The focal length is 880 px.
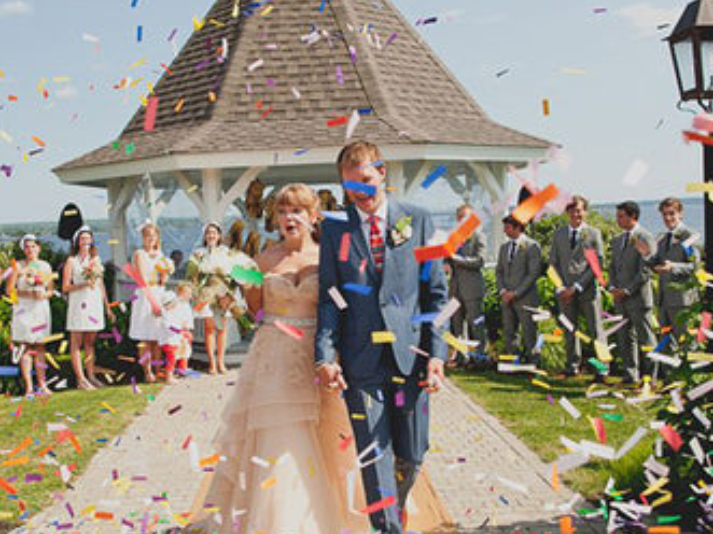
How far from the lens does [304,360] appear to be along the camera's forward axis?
200 inches

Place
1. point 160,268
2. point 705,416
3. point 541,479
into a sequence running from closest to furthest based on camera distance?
point 705,416 → point 541,479 → point 160,268

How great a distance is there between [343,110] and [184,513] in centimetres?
1096

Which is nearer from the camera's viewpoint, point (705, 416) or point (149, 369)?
point (705, 416)

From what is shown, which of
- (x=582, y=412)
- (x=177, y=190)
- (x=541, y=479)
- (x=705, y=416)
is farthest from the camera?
(x=177, y=190)

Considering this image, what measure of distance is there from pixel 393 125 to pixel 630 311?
595 cm

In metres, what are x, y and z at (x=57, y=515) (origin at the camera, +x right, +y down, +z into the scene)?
(-2.20, 1.82, 6.35)

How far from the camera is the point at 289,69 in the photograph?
666 inches

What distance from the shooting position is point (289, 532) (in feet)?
16.0

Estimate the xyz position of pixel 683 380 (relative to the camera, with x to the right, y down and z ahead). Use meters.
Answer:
(2.02, 0.70, 5.51)

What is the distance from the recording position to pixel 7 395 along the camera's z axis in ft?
39.4

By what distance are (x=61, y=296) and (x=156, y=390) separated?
2.73 metres

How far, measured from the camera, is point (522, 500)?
255 inches

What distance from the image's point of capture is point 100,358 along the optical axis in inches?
525

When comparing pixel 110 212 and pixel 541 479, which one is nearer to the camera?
pixel 541 479

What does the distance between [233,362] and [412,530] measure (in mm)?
8746

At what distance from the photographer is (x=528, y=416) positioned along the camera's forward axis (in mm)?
9428

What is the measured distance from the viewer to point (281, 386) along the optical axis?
502cm

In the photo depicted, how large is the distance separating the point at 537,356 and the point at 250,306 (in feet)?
26.4

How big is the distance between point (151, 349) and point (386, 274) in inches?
348

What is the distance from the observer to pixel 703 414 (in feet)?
17.5

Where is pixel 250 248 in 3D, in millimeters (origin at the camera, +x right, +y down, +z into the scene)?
(-1651, -286, 13645)

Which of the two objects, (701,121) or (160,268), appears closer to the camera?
(701,121)
